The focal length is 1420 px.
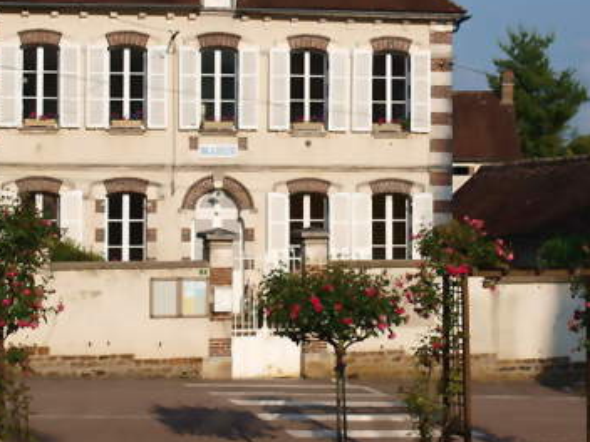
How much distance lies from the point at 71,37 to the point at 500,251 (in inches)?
633

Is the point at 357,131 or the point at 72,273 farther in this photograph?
the point at 357,131

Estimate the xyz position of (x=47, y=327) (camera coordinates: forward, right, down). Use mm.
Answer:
(24129, -4131, 1775)

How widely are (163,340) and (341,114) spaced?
27.2ft

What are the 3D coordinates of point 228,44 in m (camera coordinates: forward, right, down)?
(30.58, -1.43, -3.81)

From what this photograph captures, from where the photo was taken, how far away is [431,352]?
54.2 ft

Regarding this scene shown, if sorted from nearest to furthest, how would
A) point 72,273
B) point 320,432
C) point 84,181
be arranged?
point 320,432 < point 72,273 < point 84,181

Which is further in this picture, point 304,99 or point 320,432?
point 304,99

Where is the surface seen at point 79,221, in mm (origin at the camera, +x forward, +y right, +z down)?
(29986, -4493, 12)

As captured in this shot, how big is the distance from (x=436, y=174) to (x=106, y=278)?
9458 mm

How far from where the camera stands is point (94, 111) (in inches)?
1186

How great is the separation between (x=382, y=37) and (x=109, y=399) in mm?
12709

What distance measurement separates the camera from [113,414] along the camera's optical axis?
19470mm

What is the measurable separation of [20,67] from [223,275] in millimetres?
8025

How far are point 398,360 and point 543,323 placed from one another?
2852 millimetres

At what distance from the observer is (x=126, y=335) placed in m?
24.5

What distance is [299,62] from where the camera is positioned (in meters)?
31.1

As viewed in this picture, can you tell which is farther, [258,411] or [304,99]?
[304,99]

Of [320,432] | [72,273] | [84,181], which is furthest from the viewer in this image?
[84,181]

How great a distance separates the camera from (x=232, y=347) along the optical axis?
25.0 metres

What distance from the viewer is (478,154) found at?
52281 mm

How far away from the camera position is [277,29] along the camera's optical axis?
1211 inches

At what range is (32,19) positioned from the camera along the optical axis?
98.2 feet
